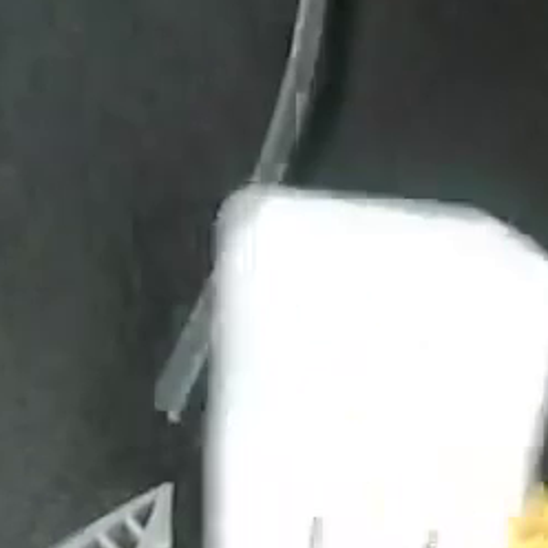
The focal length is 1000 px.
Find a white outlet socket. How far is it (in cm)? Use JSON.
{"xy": [383, 420], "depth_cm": 10.7}
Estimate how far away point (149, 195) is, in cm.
11.9
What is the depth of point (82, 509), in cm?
12.8
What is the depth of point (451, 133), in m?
0.115
